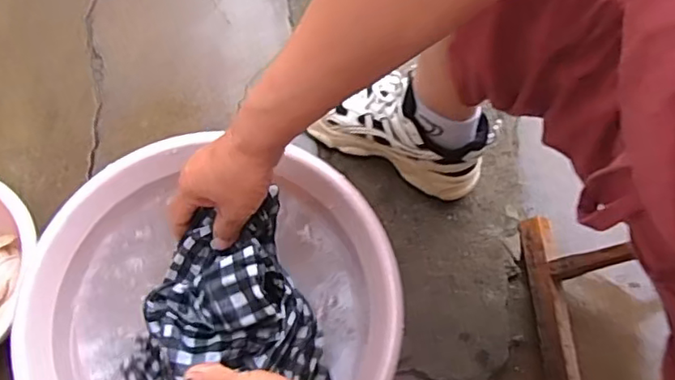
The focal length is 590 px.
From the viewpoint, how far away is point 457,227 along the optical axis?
719mm

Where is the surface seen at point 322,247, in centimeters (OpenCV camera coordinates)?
(-1.5, 5.7, 57.5)

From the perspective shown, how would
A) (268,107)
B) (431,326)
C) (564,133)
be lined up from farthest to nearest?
(431,326) > (564,133) > (268,107)

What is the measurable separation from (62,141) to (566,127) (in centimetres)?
56.7

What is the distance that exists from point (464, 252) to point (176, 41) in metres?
0.443

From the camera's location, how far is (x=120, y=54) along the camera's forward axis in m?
0.736

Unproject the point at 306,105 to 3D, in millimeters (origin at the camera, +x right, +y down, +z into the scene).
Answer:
(-19, -52, 368)

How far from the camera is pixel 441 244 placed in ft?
2.316

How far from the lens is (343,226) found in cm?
55.8

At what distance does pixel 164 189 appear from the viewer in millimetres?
590

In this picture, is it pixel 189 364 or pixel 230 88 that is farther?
pixel 230 88

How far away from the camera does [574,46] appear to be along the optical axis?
39.1 centimetres

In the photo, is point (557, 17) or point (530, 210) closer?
point (557, 17)

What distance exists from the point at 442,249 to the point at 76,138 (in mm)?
465

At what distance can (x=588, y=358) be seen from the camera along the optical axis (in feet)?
2.220

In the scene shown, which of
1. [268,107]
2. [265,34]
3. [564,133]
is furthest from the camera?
[265,34]

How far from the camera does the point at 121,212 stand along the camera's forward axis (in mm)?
577

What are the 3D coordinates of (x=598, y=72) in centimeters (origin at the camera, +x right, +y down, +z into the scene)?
(16.7, -7.5, 39.2)

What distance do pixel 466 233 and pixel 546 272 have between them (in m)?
0.101

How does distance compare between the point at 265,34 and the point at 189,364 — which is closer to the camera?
the point at 189,364

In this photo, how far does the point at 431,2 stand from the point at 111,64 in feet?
1.777

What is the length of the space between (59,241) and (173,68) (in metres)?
0.288

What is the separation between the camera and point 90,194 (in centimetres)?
53.6
